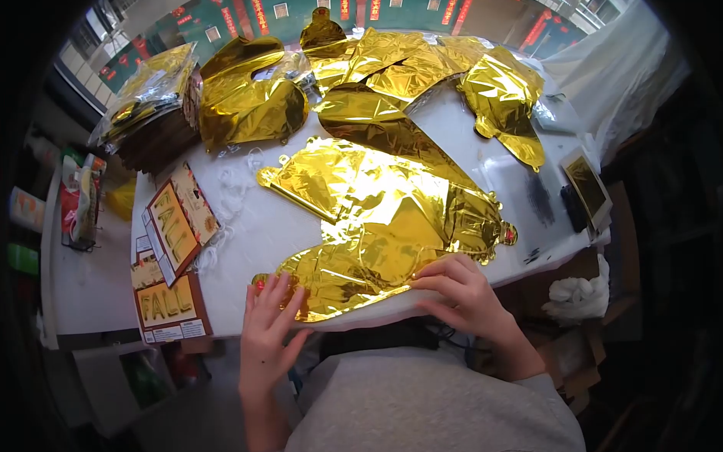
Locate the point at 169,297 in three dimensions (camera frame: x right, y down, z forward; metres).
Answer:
(-0.350, 0.121, 0.307)

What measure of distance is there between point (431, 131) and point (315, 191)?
241 millimetres

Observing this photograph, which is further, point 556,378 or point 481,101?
point 556,378

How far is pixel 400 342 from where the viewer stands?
393mm

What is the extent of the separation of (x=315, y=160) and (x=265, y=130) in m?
0.108

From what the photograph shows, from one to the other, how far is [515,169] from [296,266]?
44.5 centimetres

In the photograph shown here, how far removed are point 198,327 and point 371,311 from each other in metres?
0.294

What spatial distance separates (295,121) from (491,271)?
1.399 feet

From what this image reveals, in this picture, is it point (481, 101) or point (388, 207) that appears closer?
point (388, 207)

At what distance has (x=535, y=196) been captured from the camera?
1.254 ft

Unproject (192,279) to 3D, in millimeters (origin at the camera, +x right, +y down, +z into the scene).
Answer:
(-288, 85, 318)

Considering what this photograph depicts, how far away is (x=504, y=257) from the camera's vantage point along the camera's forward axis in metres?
0.354

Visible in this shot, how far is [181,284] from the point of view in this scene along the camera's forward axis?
31.6cm

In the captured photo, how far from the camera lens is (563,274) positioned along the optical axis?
21.42 inches

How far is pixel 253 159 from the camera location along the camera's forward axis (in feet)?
1.217

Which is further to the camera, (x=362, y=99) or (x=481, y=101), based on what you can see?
(x=481, y=101)

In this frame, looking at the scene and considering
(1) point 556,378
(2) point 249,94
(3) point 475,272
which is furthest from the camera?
(1) point 556,378

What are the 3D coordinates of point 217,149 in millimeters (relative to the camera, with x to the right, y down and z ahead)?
(-279, -152, 380)

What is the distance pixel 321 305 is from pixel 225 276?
0.165 metres

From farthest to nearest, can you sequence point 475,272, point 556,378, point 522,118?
point 556,378, point 522,118, point 475,272

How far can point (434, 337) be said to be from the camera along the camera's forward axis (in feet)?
1.407

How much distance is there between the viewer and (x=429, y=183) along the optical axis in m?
0.376

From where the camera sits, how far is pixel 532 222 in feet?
1.211
